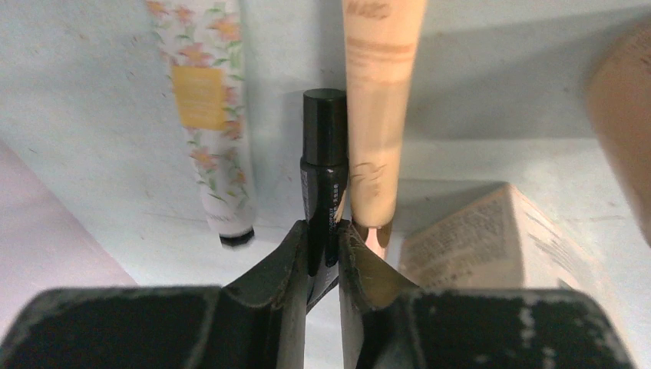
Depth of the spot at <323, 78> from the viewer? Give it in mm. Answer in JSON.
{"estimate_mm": 118}

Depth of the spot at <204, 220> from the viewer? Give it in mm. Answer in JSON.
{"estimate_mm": 208}

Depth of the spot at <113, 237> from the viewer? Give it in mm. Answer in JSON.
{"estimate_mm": 273}

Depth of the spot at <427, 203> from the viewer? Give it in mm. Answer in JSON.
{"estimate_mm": 139}

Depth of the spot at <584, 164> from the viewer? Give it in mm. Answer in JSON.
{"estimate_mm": 107}

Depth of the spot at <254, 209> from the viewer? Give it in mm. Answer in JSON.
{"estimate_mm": 166}

